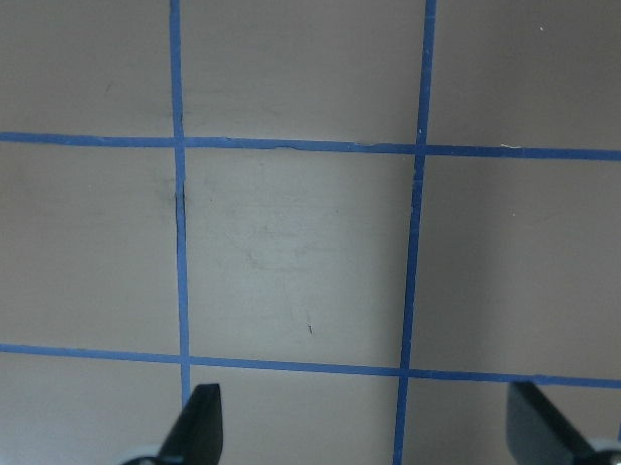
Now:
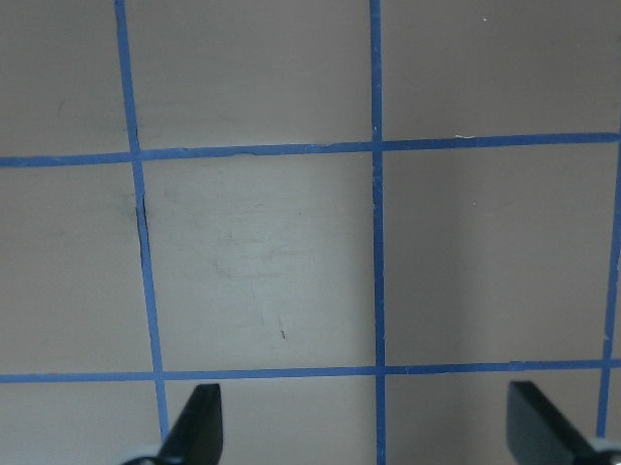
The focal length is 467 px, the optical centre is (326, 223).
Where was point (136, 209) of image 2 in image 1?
[175, 194]
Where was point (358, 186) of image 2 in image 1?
[398, 188]
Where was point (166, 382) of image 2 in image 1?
[191, 367]
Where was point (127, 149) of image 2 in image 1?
[171, 135]
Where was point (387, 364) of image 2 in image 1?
[411, 367]
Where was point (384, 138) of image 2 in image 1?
[428, 142]
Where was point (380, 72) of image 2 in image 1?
[430, 74]
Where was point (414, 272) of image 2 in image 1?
[446, 278]
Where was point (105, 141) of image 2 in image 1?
[150, 125]
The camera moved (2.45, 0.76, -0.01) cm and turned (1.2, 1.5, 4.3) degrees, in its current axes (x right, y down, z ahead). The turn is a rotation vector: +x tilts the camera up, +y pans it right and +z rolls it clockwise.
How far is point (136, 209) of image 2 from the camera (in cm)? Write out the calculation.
Same point in image 1: (175, 194)
Lens distortion: small
Without the rotation = (175, 194) rotated by (-1.2, -1.5, -4.3) degrees = (160, 216)
Parallax in x = 160 - 136 = 24 px
Pixels from centre = 160 - 326 = -166 px
Depth = (focal length * move right - pixels from centre * move ahead) / parallax = (467 * 2.45 - (-166) * (-0.01)) / 24 = (1144.15 - 1.66) / 24 = 1142.49 / 24 = 47.6 cm
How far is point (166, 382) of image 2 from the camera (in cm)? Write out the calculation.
Same point in image 1: (191, 367)
Lens distortion: small
Without the rotation = (191, 367) rotated by (-1.2, -1.5, -4.3) degrees = (188, 389)
Parallax in x = 188 - 166 = 22 px
Pixels from centre = 188 - 326 = -138 px
Depth = (focal length * move right - pixels from centre * move ahead) / parallax = (467 * 2.45 - (-138) * (-0.01)) / 22 = (1144.15 - 1.38) / 22 = 1142.77 / 22 = 51.9 cm
